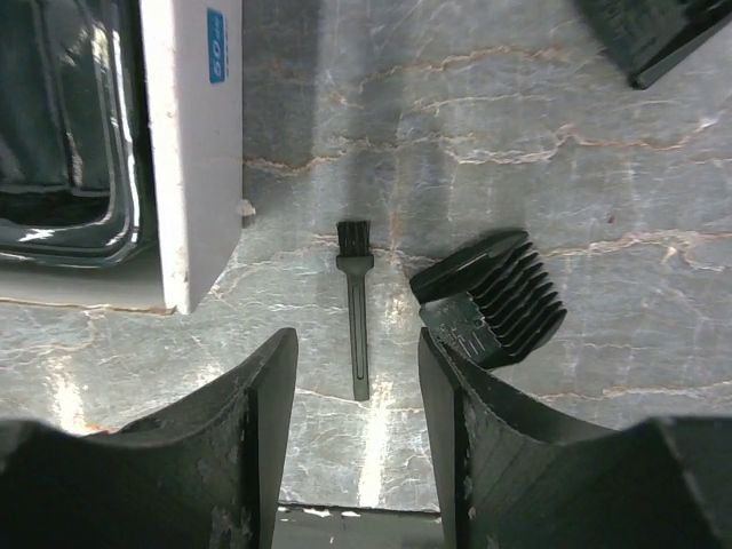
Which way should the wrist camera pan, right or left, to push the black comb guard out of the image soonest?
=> Left
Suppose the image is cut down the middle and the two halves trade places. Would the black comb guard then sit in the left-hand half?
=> Yes
